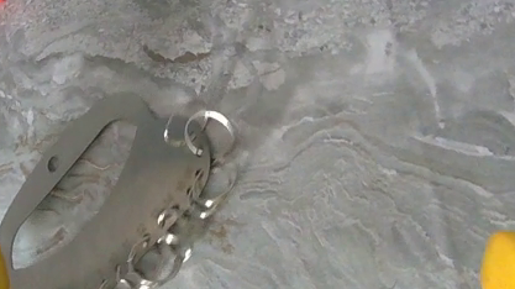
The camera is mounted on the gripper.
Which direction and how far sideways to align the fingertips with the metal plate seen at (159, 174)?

left by 3.8 cm

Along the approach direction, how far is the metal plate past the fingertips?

11.5 cm

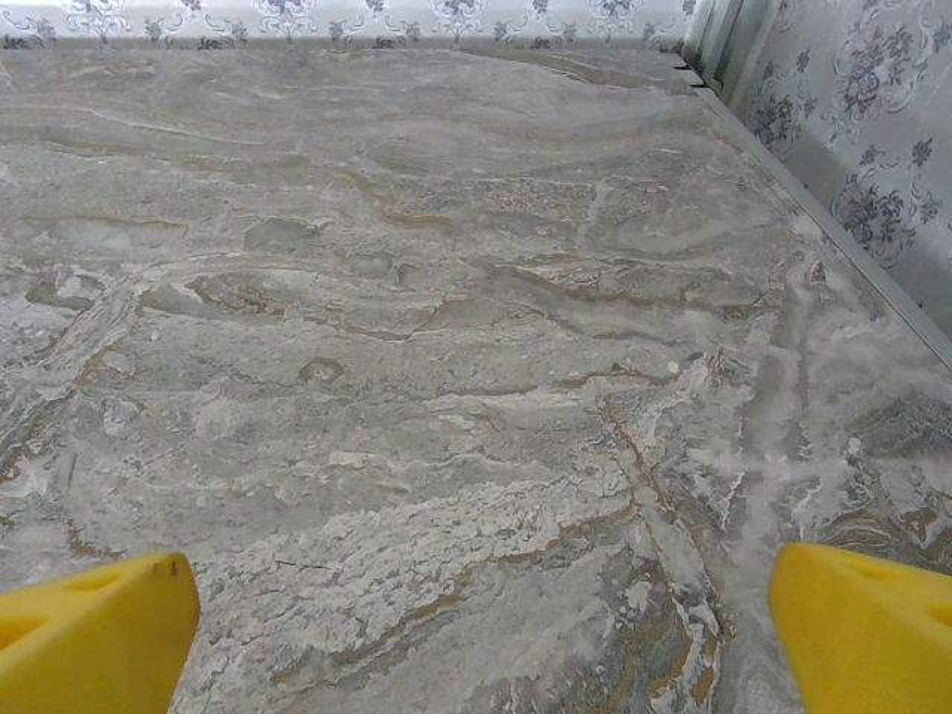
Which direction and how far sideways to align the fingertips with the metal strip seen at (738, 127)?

right by 16.0 cm

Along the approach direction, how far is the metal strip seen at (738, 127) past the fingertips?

31.0 cm

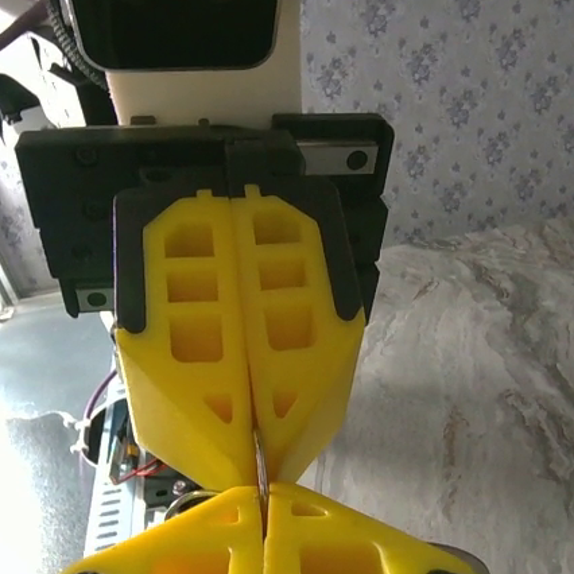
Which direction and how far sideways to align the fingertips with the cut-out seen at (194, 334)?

left by 1.4 cm

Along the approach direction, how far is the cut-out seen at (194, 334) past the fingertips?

2.5 cm

